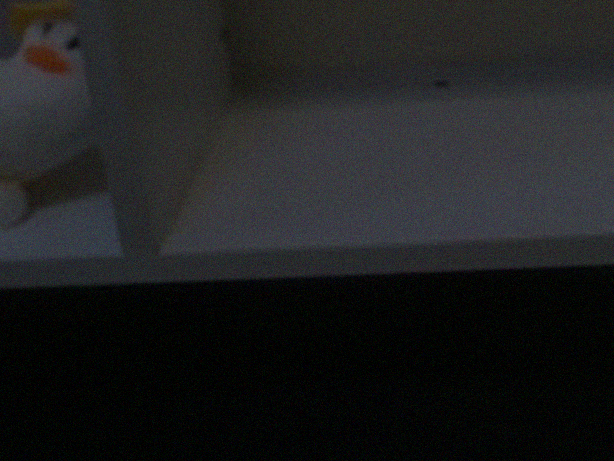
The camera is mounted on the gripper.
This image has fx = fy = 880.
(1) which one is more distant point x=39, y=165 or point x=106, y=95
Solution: Point x=39, y=165
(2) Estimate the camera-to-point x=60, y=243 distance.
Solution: 33.5 cm
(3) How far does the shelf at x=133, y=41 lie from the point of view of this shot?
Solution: 31.0 cm
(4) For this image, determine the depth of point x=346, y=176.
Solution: 36.2 cm
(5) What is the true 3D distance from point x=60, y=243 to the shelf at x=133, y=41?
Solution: 8.2 cm
